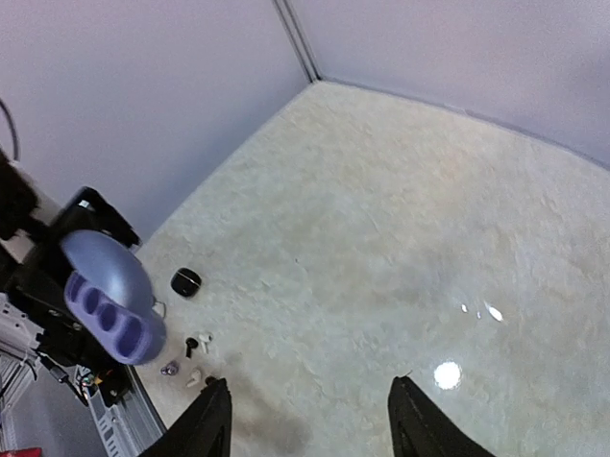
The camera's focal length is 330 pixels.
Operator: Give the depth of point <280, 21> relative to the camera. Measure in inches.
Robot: 26.3
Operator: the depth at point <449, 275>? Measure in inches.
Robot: 14.8
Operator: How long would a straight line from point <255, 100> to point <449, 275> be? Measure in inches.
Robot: 23.0
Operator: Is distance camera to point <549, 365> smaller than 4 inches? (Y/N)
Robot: N
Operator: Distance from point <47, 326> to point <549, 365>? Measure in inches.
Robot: 25.8
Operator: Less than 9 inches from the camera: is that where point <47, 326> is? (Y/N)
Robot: N
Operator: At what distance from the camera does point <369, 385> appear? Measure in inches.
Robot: 13.3
